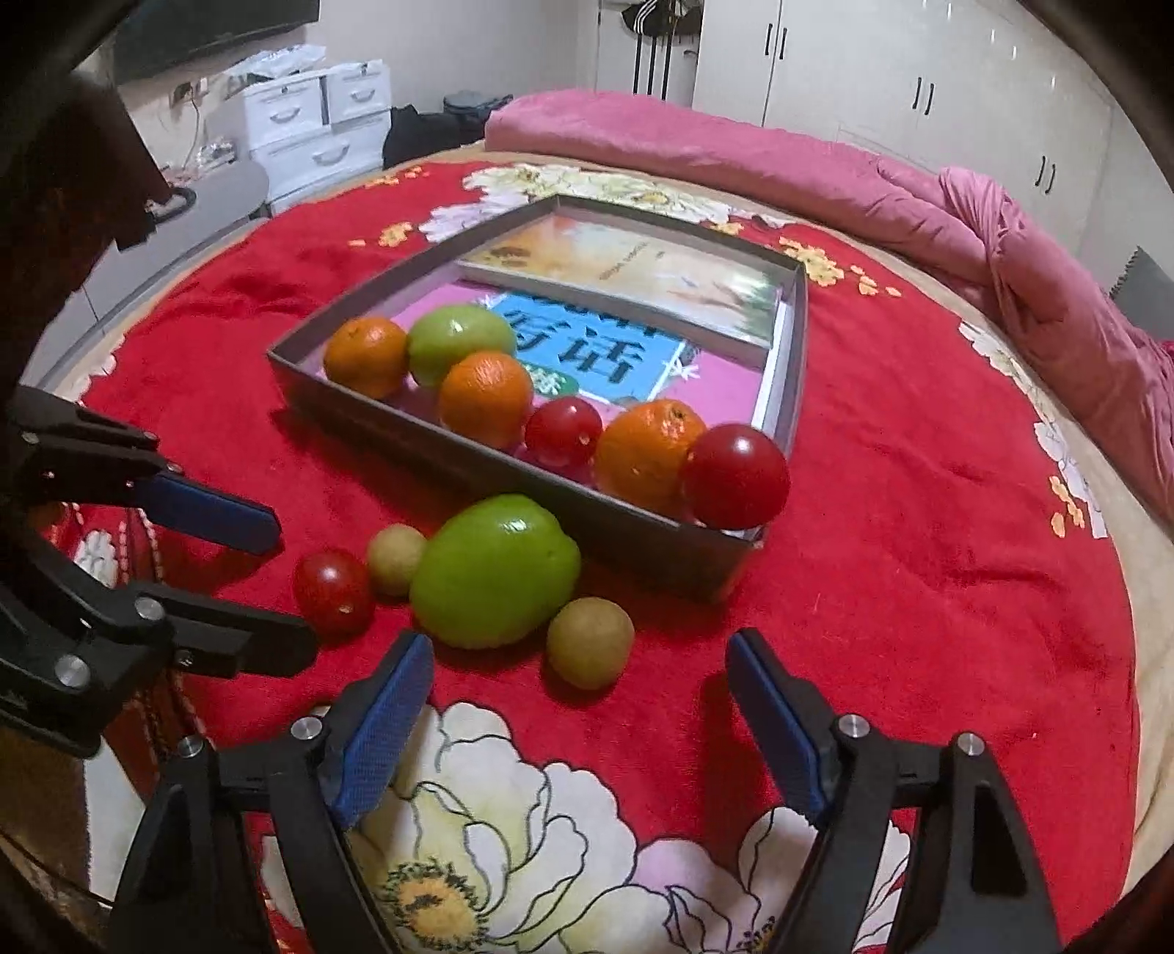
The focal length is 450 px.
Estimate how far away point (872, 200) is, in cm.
44.6
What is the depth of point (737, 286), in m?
0.28
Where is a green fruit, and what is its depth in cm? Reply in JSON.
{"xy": [499, 568], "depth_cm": 12.1}
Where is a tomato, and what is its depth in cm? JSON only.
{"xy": [735, 475], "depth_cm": 11.1}
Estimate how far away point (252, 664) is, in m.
0.09
